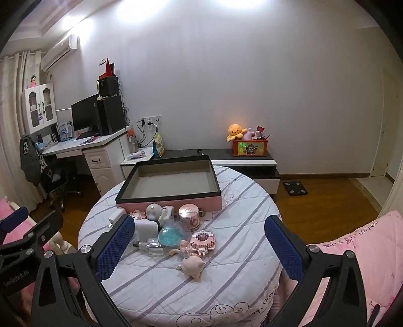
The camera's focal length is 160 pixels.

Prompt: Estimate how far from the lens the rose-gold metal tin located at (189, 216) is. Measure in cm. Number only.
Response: 31.9

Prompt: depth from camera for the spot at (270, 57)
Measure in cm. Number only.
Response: 110.1

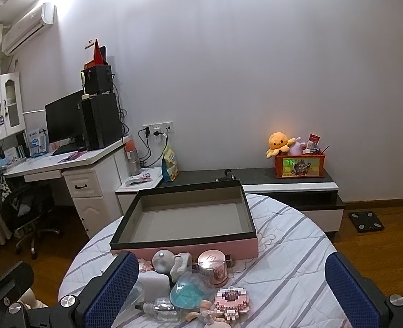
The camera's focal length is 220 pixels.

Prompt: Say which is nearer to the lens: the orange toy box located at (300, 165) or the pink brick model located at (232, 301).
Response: pink brick model

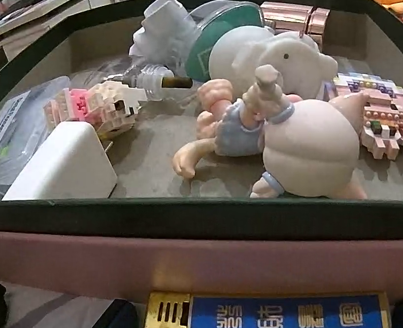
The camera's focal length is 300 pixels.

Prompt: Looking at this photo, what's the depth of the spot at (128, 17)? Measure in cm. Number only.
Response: 25.1

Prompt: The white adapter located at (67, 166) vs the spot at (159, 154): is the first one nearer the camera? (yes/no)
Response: Yes.

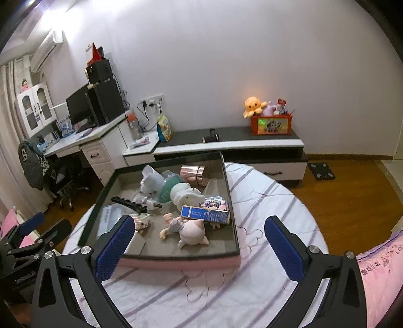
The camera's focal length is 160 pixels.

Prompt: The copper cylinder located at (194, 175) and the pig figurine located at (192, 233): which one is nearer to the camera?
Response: pig figurine

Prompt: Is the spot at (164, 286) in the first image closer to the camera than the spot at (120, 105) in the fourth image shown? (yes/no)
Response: Yes.

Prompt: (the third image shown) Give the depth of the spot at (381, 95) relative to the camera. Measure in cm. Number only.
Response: 13.1

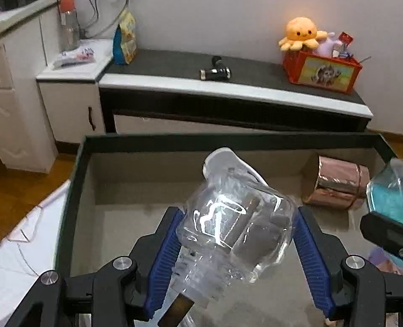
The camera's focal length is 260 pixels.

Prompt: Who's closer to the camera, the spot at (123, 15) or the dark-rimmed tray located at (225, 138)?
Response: dark-rimmed tray located at (225, 138)

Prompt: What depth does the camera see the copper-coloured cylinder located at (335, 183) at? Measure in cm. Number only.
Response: 18.9

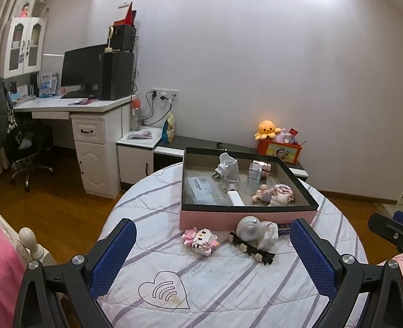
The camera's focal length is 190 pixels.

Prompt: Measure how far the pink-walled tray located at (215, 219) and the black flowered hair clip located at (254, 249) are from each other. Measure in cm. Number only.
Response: 8.2

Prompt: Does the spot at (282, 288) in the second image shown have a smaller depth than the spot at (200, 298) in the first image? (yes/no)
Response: No.

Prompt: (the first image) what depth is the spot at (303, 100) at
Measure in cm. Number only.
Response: 125.3

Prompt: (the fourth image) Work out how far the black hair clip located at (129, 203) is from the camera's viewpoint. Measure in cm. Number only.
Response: 27.9

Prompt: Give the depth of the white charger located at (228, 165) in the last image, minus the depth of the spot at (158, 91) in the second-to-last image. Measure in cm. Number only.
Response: -47.5

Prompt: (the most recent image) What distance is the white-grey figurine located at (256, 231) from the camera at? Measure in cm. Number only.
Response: 27.5

